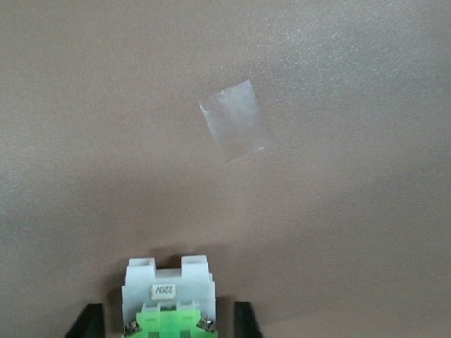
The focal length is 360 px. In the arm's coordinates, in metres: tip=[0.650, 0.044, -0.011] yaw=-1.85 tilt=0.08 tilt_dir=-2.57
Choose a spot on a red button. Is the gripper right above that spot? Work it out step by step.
Red button: at (169, 333)
Going straight down, the gripper lands at: (170, 320)
Offset right in the image: about -0.001 m
Offset up in the image: about 0.009 m (measured parallel to the ground, though from here the point appears below the landing spot)
Image right, in the arm's axes = (cos(yaw), sin(yaw)) = (cos(-1.85), sin(-1.85)) = (-0.276, -0.961)
Image up, in the arm's axes = (-sin(yaw), cos(yaw)) = (0.961, -0.276)
Move = offset right * image right + offset up * image up = -0.001 * (-0.276, -0.961) + 0.009 * (0.961, -0.276) = (0.009, -0.002) m
New position = tip + move = (0.650, 0.044) + (0.009, -0.002) = (0.659, 0.042) m
Length of the move = sqrt(0.009^2 + (-0.002)^2) = 0.009 m
Lined up (within 0.02 m)? 0.009 < 0.02, so yes
